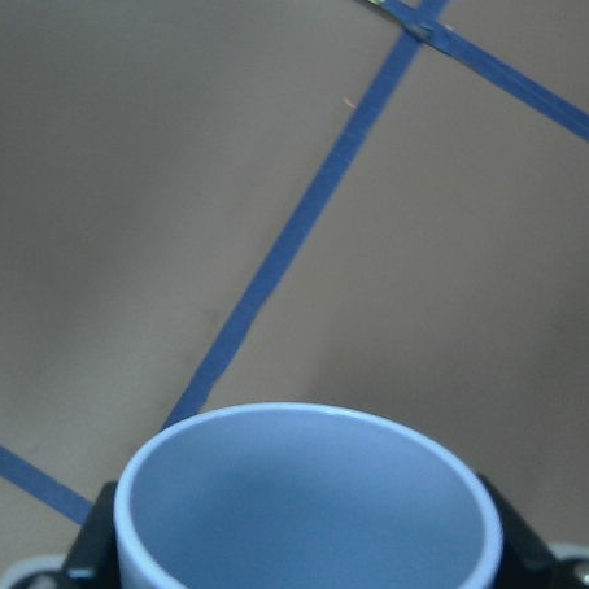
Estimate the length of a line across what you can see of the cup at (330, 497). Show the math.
Physical span ≈ 8.0 cm
Edge pixels: (114, 497), (491, 497)
Span in the image = 491 − 114 = 377 px
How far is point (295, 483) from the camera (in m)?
0.161
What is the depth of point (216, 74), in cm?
24.9
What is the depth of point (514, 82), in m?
0.252
